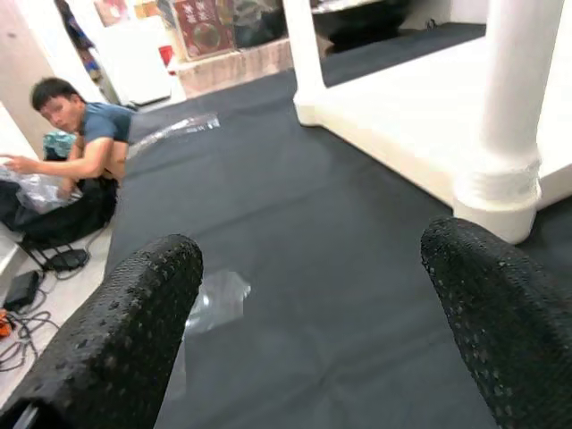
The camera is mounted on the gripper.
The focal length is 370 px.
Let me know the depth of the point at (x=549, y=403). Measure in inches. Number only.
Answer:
2.4
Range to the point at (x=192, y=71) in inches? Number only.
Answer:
47.6
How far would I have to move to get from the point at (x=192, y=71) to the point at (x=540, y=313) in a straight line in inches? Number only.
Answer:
51.2
